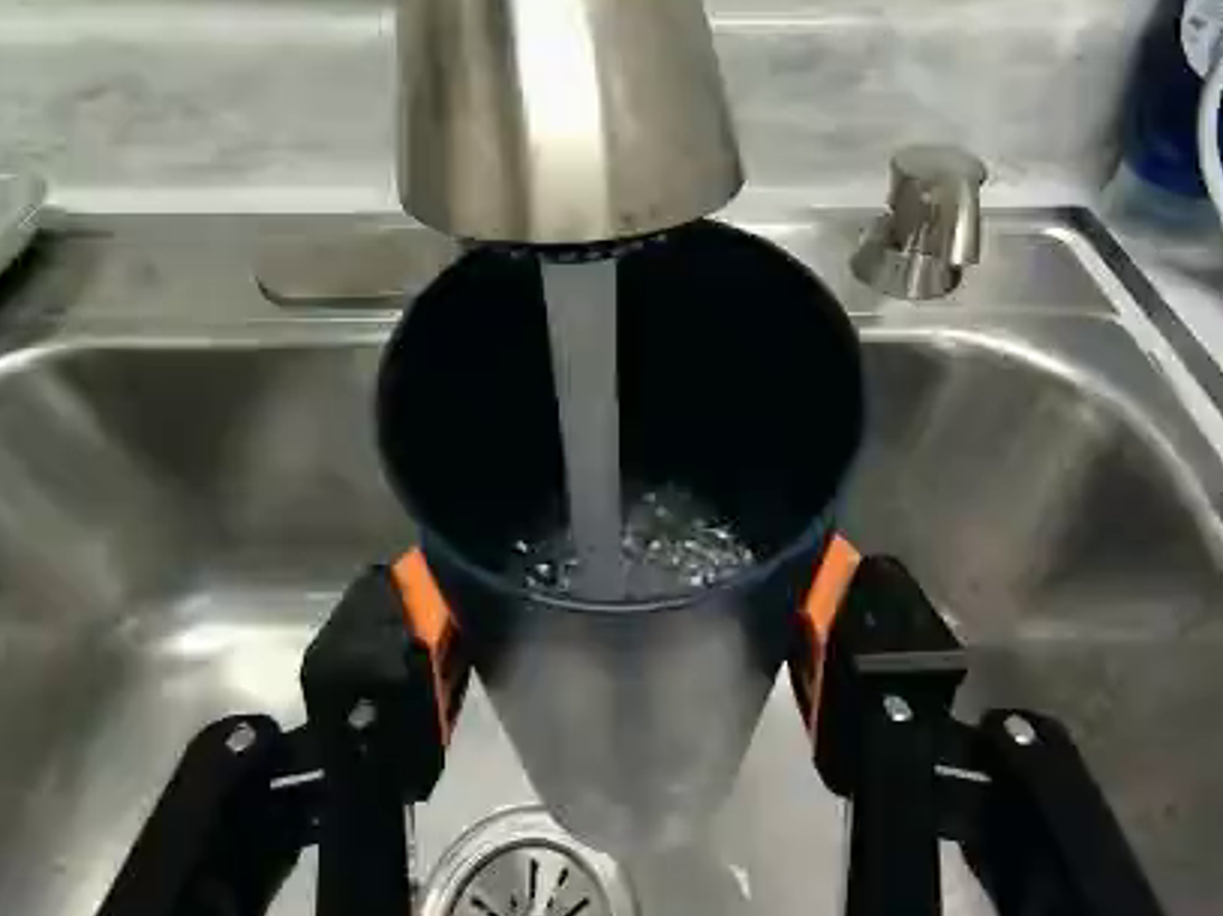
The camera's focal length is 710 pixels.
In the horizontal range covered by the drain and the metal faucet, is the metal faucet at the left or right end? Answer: right
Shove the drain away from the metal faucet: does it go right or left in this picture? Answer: left
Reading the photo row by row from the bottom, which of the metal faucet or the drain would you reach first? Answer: the drain
